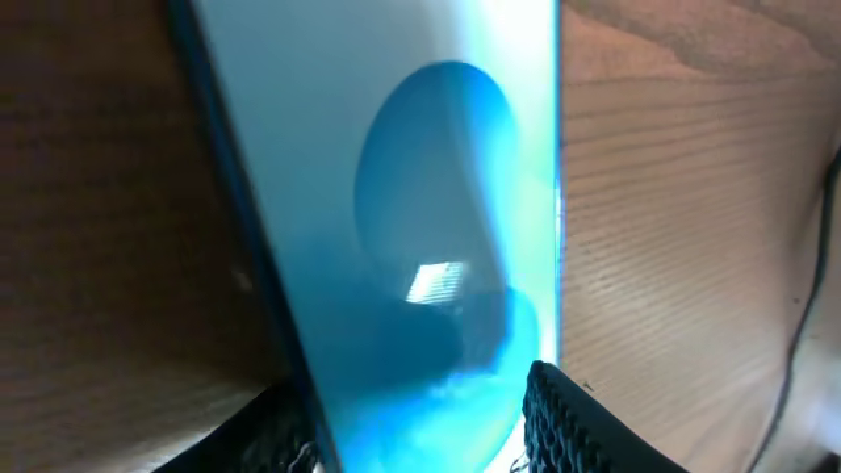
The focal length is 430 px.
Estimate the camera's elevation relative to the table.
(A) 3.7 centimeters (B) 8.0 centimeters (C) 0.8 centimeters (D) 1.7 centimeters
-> B
